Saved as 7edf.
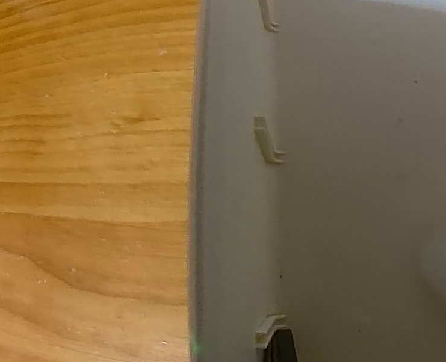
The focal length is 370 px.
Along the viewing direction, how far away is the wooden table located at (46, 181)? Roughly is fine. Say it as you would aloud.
twenty-one centimetres
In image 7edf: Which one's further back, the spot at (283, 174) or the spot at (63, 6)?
the spot at (63, 6)
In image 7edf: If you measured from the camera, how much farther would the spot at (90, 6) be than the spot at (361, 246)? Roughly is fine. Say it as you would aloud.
seven centimetres
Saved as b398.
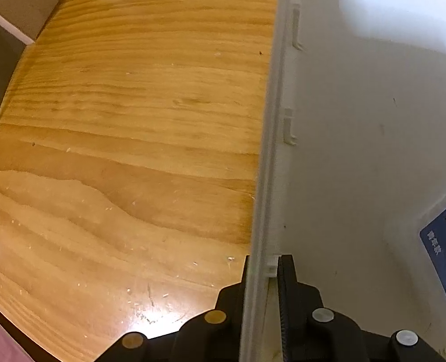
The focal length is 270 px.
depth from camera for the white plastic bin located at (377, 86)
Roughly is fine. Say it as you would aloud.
eighteen centimetres
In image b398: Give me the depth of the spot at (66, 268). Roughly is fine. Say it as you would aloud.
twenty-one centimetres
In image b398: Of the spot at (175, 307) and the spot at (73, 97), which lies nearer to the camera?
the spot at (175, 307)
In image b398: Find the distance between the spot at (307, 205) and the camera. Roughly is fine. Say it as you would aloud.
eighteen centimetres
